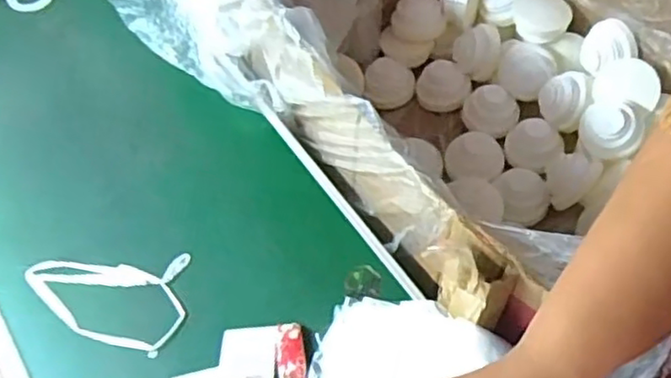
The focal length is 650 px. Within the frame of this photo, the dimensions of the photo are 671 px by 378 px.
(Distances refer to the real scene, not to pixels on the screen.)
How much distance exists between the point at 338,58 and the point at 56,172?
435mm

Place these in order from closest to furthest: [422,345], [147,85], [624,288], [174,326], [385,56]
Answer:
1. [624,288]
2. [422,345]
3. [174,326]
4. [147,85]
5. [385,56]

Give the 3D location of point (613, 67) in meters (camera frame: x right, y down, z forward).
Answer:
(0.390, -0.172, 0.881)

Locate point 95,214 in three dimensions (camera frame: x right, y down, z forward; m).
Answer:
(-0.252, 0.030, 0.747)

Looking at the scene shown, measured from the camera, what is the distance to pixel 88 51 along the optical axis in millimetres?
916

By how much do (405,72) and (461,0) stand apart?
143 mm

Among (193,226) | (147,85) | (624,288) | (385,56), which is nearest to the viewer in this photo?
(624,288)

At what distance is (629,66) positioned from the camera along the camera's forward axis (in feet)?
2.871

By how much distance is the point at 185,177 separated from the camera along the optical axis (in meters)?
0.771

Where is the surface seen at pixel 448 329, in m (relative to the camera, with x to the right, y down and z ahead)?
(0.102, 0.127, 0.572)

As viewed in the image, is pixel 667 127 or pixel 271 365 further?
pixel 271 365

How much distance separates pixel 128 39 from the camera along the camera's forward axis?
91.3cm

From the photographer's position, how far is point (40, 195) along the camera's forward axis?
0.773 metres

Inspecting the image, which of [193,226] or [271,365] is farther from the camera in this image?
[193,226]

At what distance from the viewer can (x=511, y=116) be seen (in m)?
0.979

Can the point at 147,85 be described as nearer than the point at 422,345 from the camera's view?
No

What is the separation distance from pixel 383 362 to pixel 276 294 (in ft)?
0.429

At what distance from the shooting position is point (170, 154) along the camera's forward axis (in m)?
0.799

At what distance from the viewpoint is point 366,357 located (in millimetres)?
579

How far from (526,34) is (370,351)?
59.4 centimetres

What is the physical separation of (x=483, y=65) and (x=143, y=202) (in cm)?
56.3

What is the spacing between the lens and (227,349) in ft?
2.024

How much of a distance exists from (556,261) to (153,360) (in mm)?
382
